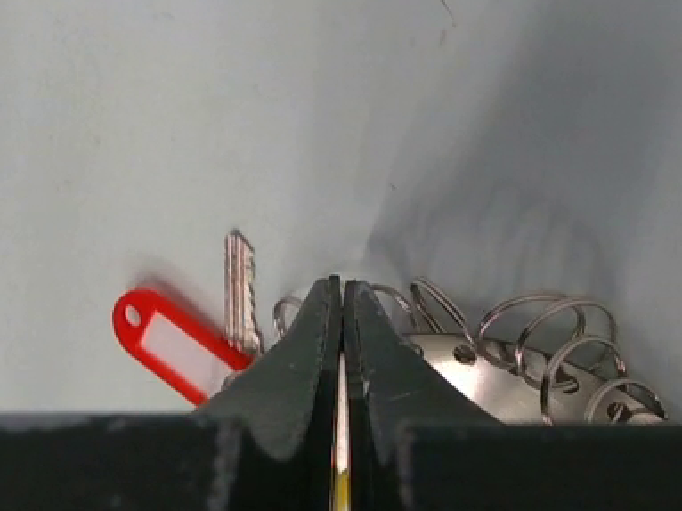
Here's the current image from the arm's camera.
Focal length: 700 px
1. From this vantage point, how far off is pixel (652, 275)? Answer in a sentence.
I'd say 13.9 cm.
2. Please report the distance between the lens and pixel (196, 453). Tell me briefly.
3.4 cm, roughly.
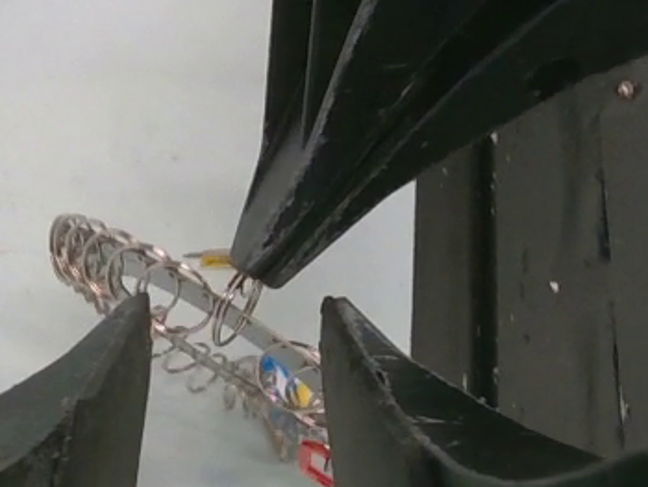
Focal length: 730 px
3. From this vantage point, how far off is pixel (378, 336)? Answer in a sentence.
I'd say 12.2 cm.
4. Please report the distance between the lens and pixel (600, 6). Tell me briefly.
11.3 cm, roughly.
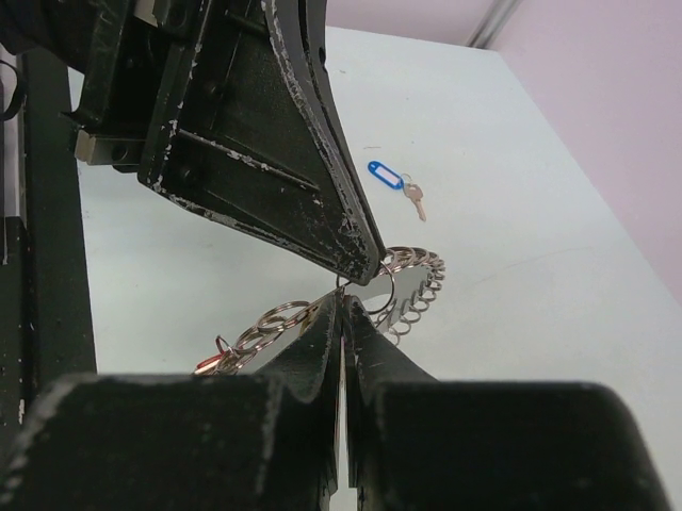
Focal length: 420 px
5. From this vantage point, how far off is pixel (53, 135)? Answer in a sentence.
I'd say 36.9 cm.
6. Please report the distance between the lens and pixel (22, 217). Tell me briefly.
32.4 cm, roughly.
